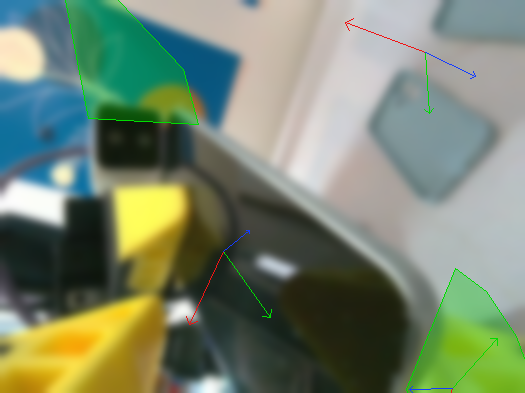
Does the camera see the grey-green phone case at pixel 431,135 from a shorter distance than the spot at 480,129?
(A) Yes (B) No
B
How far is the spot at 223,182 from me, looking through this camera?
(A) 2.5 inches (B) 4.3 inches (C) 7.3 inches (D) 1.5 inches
B
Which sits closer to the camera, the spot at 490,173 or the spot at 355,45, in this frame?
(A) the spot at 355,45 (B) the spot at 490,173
B
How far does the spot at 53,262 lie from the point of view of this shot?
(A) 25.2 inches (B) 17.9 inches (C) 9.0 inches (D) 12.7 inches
C
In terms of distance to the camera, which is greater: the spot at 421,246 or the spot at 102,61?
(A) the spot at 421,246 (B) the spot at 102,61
B
